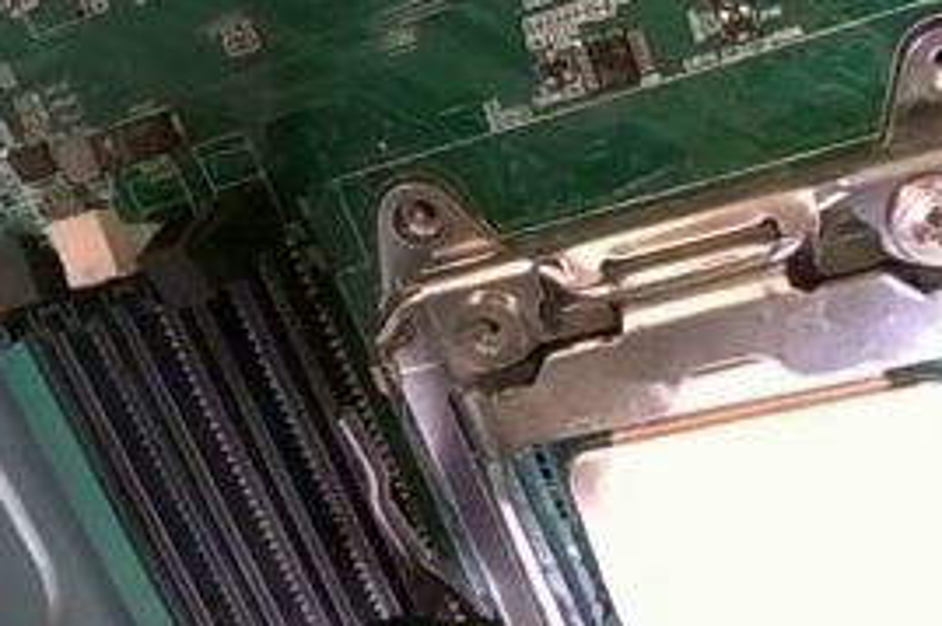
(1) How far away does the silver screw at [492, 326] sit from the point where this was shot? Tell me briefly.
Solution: 15.1 cm.
